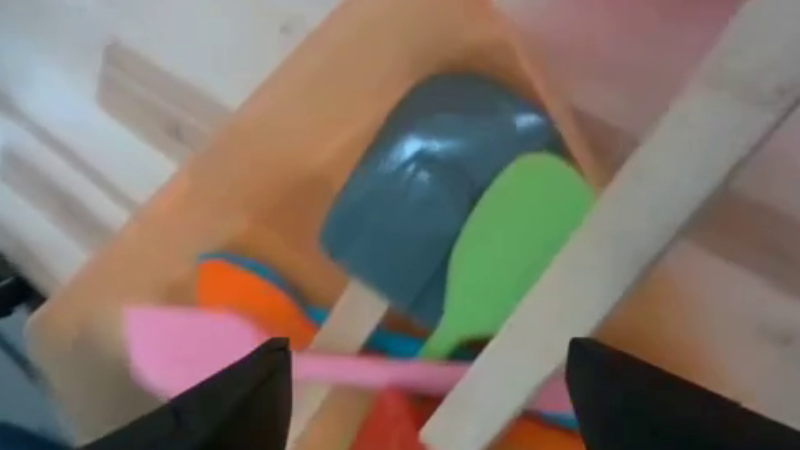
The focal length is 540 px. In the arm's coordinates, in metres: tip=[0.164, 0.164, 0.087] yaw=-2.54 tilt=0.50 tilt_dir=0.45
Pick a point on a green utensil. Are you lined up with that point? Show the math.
Green utensil: at (533, 206)
Spot straight below the gripper: (519, 274)
Offset right in the image ≈ 0.003 m
Offset up in the image ≈ 0.021 m
Image right, in the arm's axes = (cos(yaw), sin(yaw)) = (cos(-2.54), sin(-2.54)) = (-0.824, -0.566)
Image up, in the arm's axes = (-sin(yaw), cos(yaw)) = (0.566, -0.824)
Move = offset right × image right + offset up × image up = 0.003 × (-0.824, -0.566) + 0.021 × (0.566, -0.824) = (0.009, -0.019) m
Target = tip + move = (0.164, 0.164) + (0.009, -0.019) = (0.173, 0.145) m
Distance to move = √(0.009² + (-0.019)²) = 0.021 m
Lined up (within 0.02 m)? 0.021 ≥ 0.02, so no
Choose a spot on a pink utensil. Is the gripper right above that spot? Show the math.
Pink utensil: at (186, 341)
Spot straight below the gripper: (519, 274)
Offset right in the image ≈ -0.135 m
Offset up in the image ≈ -0.047 m
Image right, in the arm's axes = (cos(yaw), sin(yaw)) = (cos(-2.54), sin(-2.54)) = (-0.824, -0.566)
Image up, in the arm's axes = (-sin(yaw), cos(yaw)) = (0.566, -0.824)
Move = offset right × image right + offset up × image up = -0.135 × (-0.824, -0.566) + (-0.047) × (0.566, -0.824) = (0.085, 0.115) m
Target = tip + move = (0.164, 0.164) + (0.085, 0.115) = (0.249, 0.279) m
Distance to move = √(0.085² + 0.115²) = 0.143 m
Lined up (within 0.02 m)? 0.143 ≥ 0.02, so no
